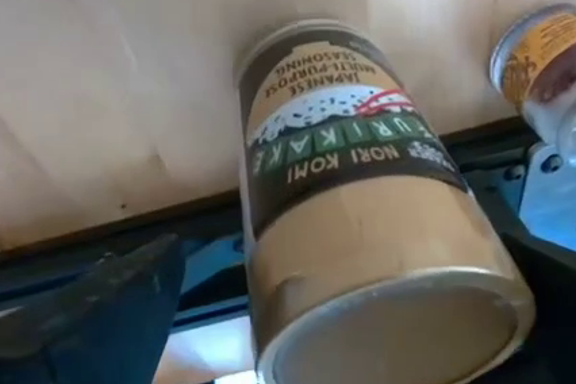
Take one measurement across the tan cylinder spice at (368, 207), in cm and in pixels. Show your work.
Actual size ≈ 5.1 cm
Edges: (249, 279), (450, 159)
Apparent size = √((450 − 249)² + (279 − 159)²) = 234 px
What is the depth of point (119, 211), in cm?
20.1
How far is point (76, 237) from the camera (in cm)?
20.3
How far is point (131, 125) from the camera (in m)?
0.17
